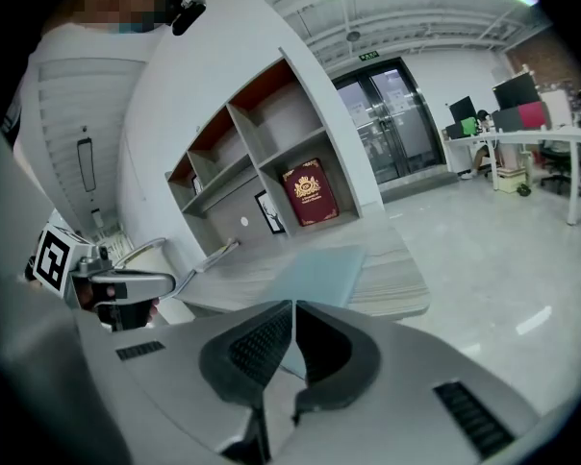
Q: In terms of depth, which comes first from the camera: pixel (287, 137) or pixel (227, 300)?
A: pixel (227, 300)
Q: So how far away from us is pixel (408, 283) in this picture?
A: 13.8 centimeters
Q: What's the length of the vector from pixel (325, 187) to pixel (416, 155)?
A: 314.9 centimeters
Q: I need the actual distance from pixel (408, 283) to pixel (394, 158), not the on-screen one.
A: 326.7 centimeters
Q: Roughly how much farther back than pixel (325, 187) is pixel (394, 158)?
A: 180.2 centimeters
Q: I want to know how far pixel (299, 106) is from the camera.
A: 42.3 centimeters
